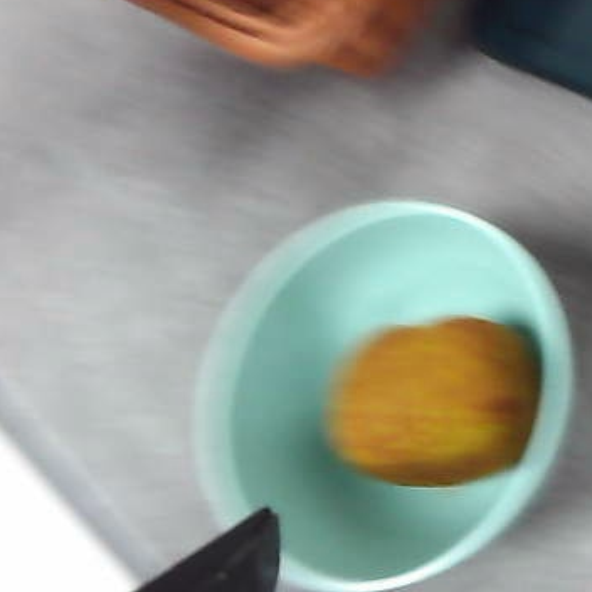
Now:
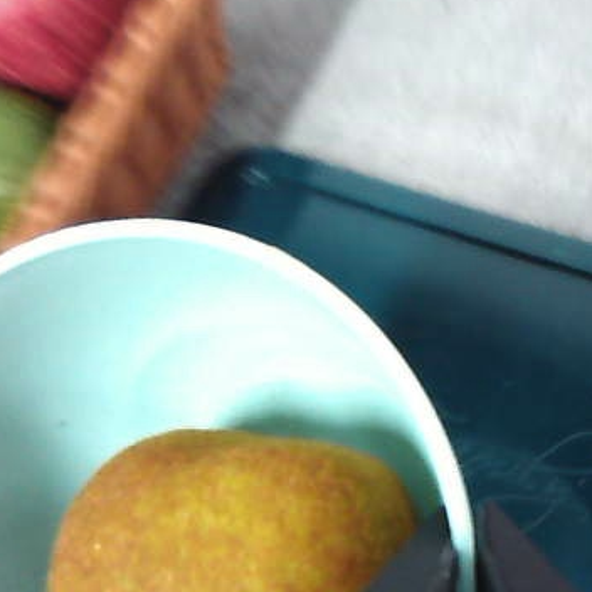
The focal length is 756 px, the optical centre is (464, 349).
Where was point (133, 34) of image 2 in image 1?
out of view
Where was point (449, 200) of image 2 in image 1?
out of view
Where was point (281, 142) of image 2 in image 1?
out of view
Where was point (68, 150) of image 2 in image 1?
out of view
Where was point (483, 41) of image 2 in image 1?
out of view
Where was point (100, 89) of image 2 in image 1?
out of view
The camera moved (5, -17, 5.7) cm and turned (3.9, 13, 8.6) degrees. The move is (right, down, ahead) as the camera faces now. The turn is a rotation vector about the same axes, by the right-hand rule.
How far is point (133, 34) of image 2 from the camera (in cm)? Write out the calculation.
In image 1: out of view, so can't triangulate
Estimated depth ~ 23.1 cm
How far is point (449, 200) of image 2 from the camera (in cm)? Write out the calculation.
In image 1: out of view, so can't triangulate
Estimated depth ~ 25.9 cm
